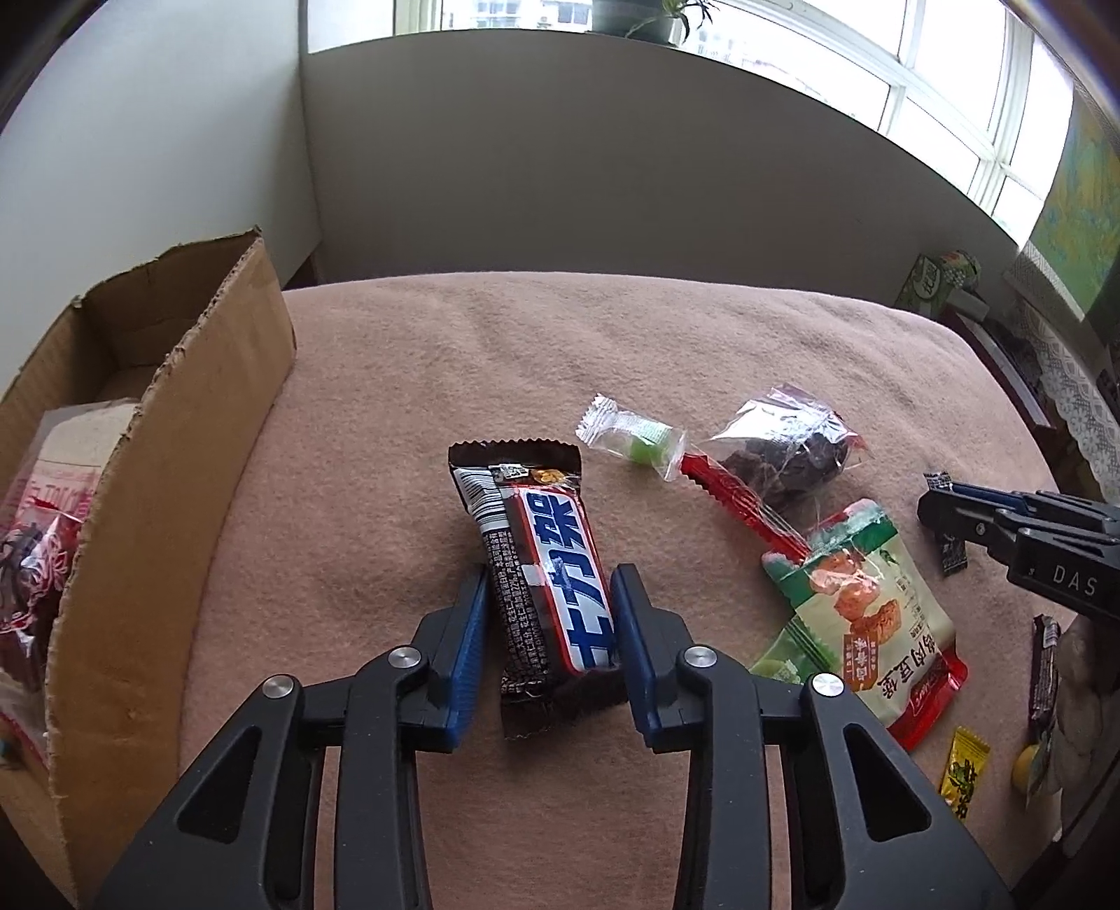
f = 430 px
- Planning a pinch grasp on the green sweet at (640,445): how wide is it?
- 16 millimetres
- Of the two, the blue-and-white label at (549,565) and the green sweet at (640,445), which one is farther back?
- the green sweet
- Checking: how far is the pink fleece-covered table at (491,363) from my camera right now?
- 178 millimetres
